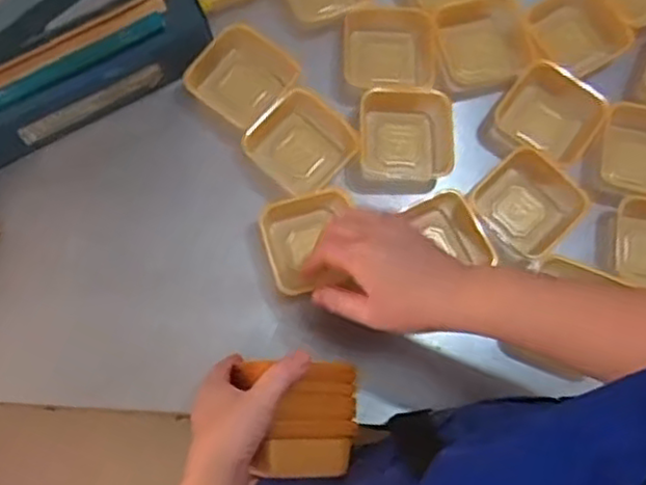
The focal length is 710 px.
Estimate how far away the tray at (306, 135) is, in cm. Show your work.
Opposite edges: (267, 180), (337, 110)
True size: about 9.5 cm
Size in pixels = sqrt((337 - 267)^2 + (180 - 110)^2) = 99 px
Depth = focal length * true size / size in pixels = 710 * 9.5 / 99 = 68.1 cm
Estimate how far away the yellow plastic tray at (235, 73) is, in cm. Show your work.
Opposite edges: (272, 42), (211, 113)
True size: about 9.4 cm
Size in pixels = sqrt((272 - 211)^2 + (113 - 42)^2) = 94 px
Depth = focal length * true size / size in pixels = 710 * 9.4 / 94 = 71.0 cm
